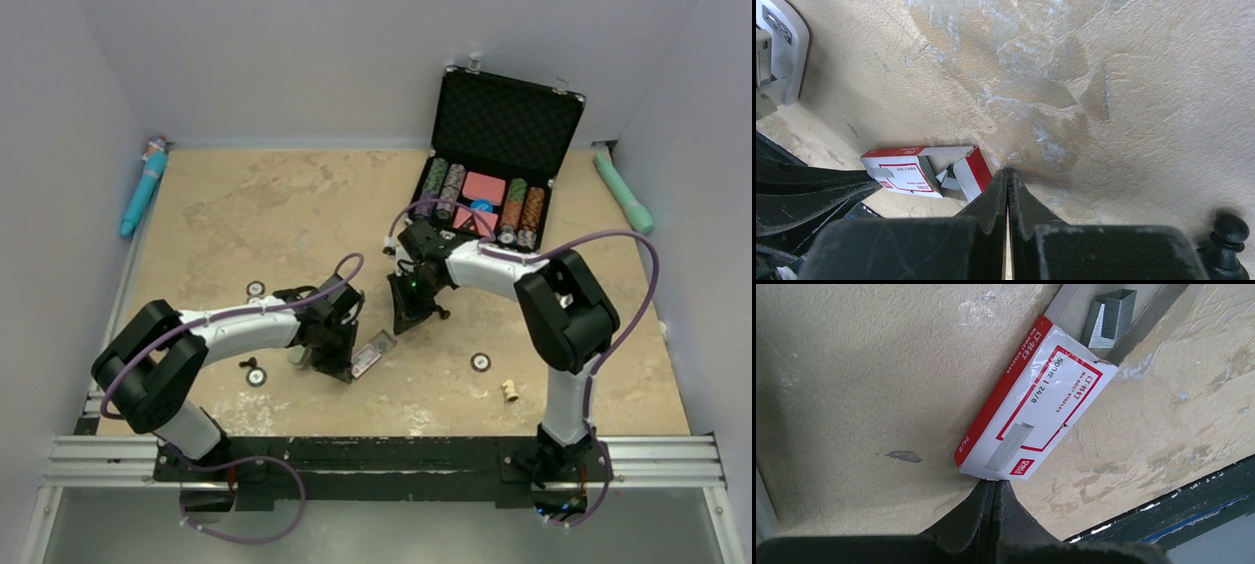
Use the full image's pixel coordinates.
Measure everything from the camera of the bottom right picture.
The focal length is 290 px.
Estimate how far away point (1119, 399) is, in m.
0.146
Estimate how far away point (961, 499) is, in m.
0.153
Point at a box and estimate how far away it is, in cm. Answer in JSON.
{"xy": [1035, 396], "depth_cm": 10.8}
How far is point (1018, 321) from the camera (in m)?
0.102
